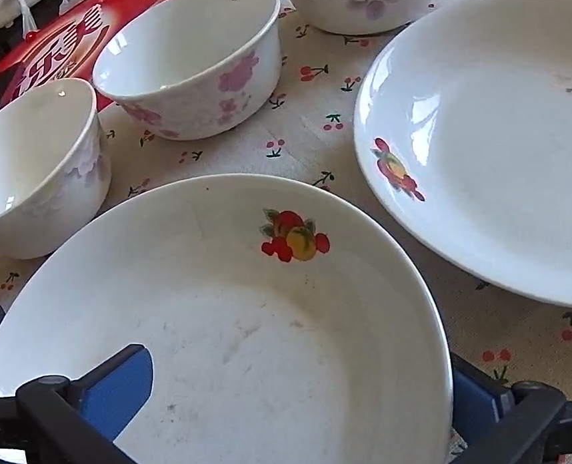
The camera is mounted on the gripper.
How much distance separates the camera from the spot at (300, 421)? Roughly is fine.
15 cm
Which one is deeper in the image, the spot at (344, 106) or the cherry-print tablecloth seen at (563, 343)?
The spot at (344, 106)
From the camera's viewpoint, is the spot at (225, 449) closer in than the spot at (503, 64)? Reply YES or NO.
YES
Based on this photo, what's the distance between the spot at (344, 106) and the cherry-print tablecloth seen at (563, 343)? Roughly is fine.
16 cm
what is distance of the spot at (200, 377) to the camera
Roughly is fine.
16 cm
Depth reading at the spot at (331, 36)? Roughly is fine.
29 cm
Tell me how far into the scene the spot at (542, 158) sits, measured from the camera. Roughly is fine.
20 cm
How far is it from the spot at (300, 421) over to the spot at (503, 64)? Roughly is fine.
20 cm
